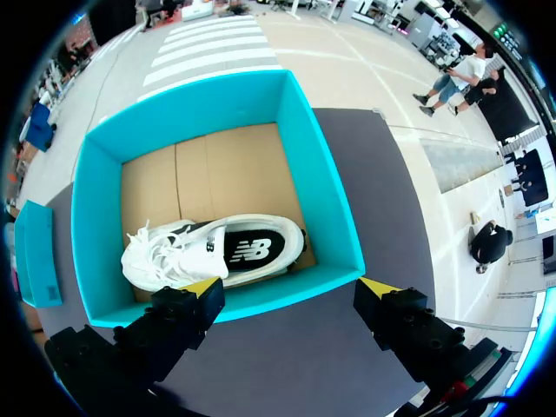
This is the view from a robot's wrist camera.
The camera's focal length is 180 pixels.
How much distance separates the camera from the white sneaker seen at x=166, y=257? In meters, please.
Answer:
Approximately 0.187 m.
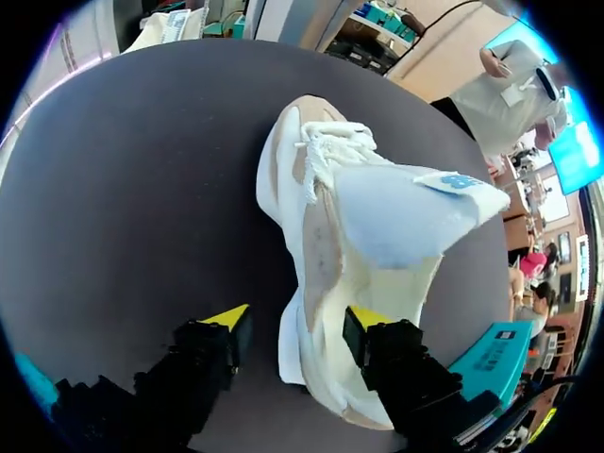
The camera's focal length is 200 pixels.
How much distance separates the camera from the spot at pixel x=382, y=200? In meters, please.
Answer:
Approximately 0.065 m.
